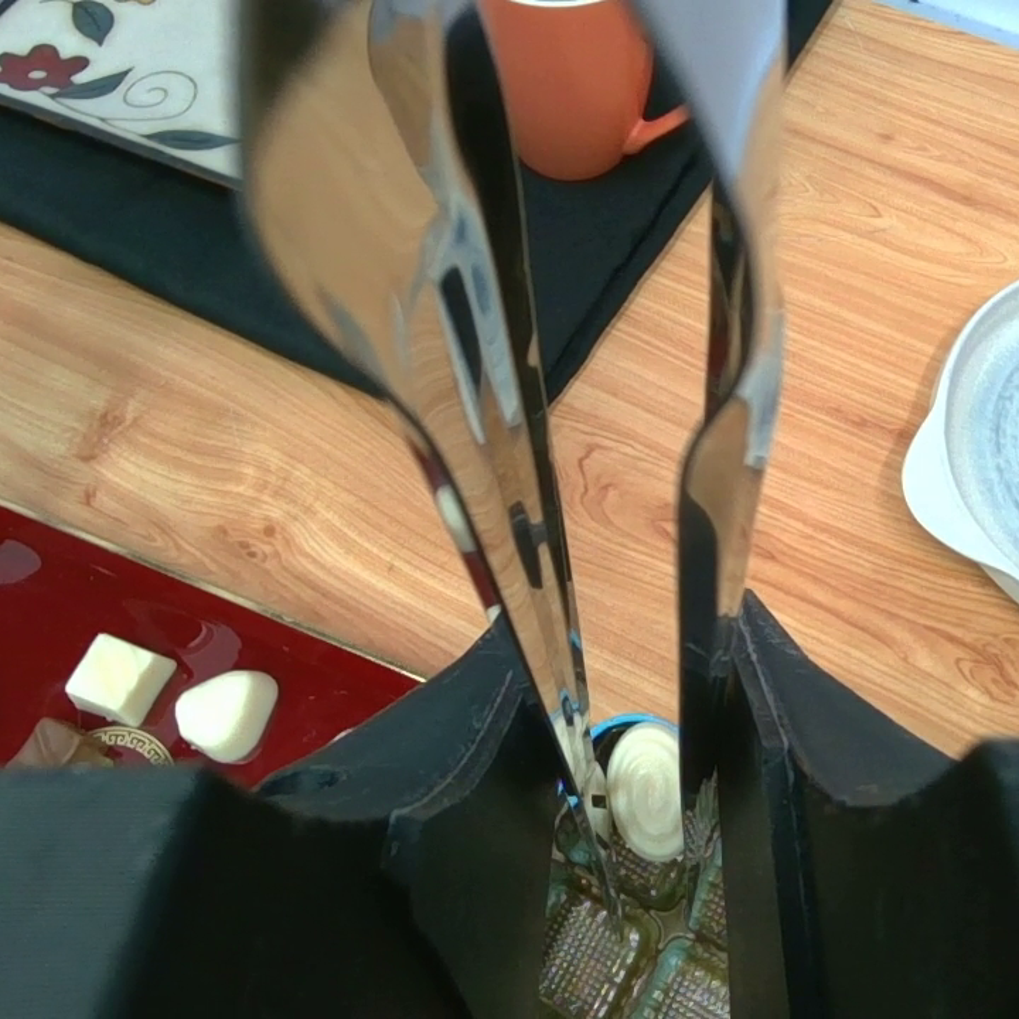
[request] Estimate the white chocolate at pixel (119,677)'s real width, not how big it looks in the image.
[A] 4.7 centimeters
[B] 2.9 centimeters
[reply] [B] 2.9 centimeters
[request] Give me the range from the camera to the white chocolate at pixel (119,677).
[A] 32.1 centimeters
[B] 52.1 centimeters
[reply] [A] 32.1 centimeters
